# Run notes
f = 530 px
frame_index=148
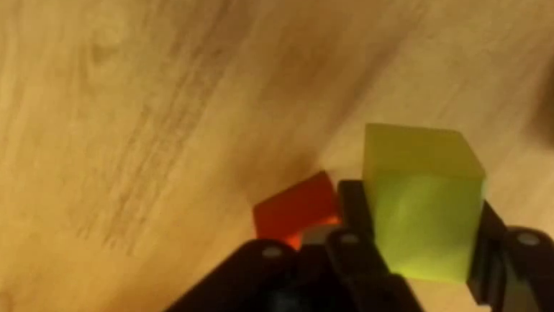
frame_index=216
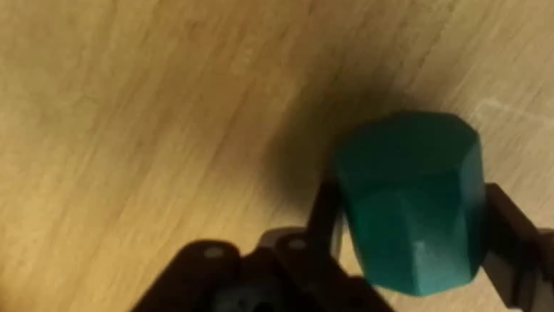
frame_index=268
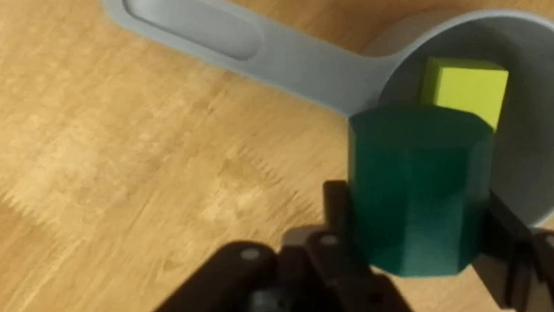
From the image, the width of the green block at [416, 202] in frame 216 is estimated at 38 mm.
